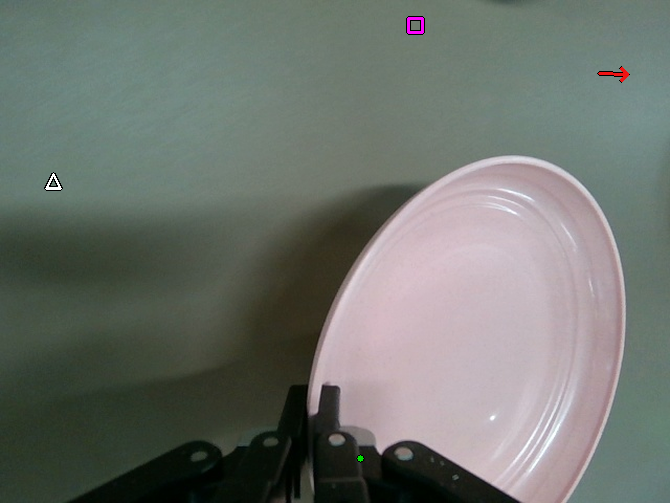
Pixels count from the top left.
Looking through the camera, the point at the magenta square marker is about 218 millimetres away.
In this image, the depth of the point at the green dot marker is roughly 114 millimetres.
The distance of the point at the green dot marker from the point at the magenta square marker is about 212 millimetres.
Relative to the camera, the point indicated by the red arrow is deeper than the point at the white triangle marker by 170 millimetres.
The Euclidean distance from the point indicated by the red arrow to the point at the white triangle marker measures 396 millimetres.
